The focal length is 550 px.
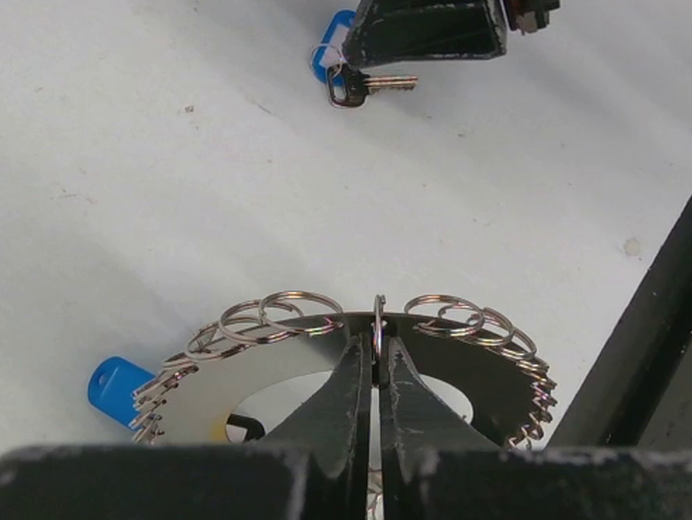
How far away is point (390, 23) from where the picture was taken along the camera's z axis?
0.248 metres

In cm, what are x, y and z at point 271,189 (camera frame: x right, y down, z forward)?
(-3.6, -3.5, 27.7)

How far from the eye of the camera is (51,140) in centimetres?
26.2

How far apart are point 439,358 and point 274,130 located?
16.9 cm

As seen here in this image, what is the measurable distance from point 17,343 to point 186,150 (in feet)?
0.372

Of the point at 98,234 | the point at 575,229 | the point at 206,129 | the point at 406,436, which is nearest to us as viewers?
the point at 406,436

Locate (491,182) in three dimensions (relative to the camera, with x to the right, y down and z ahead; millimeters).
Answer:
(81, -43, 303)

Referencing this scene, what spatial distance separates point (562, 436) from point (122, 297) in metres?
0.226

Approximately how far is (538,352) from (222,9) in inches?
9.75

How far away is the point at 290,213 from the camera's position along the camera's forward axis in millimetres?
275

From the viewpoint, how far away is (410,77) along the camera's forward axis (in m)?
0.308

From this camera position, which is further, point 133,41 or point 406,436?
point 133,41

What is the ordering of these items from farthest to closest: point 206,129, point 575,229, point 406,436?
point 575,229
point 206,129
point 406,436

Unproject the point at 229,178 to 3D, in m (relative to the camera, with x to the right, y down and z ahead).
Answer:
(-0.056, -0.040, 0.274)

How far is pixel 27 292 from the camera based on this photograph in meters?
0.242

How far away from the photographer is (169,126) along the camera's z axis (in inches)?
10.86

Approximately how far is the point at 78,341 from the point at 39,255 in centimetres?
4.2

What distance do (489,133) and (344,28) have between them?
99 mm

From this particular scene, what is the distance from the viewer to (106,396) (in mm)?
225

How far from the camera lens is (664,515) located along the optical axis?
30 millimetres

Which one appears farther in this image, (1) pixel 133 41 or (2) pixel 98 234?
(1) pixel 133 41

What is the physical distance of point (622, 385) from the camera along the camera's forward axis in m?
0.291

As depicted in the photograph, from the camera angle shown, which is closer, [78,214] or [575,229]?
[78,214]
